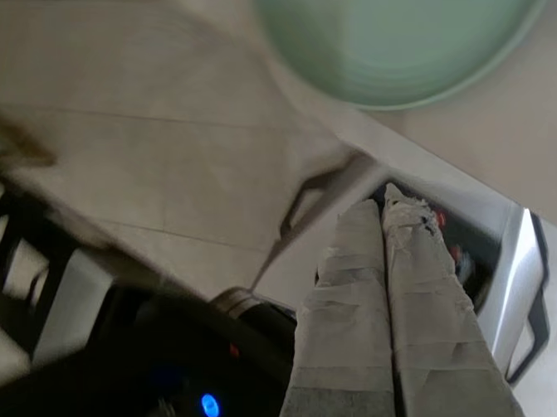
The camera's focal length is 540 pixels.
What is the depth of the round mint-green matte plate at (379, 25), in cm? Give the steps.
Physical size ≈ 17.7 cm
Opposite edges: (262, 25), (530, 25)
Size in the image = 530 − 262 = 268 px
Depth = focal length × physical size / size in the image = 540 × 17.7 / 268 = 35.7 cm
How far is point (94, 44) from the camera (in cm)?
169.3
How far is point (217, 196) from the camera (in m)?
1.599
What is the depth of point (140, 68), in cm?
163.1
